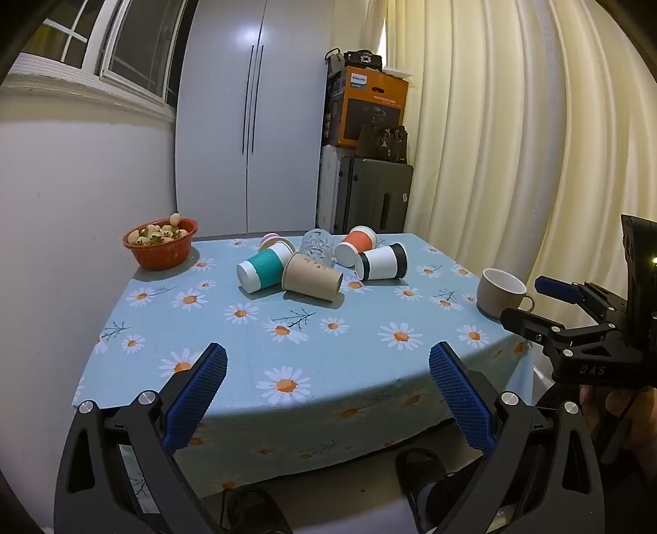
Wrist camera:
Measuring sideways from the red bowl at pixel column 160, row 256, which edge of the frame, left or right, could a ruler reach only in the longest distance? Right.
To touch the orange cup at pixel column 361, row 240 and then the teal-banded cup at pixel column 261, row 271, should the gripper travel to the left or right? Left.
To remove the red bowl at pixel column 160, row 256 from the shot by discarding one half, right or left, which half goes? Left.
Which horizontal direction in the camera image points from the orange cup at pixel column 361, row 240 toward the teal-banded cup at pixel column 261, row 271: right or left? Left.
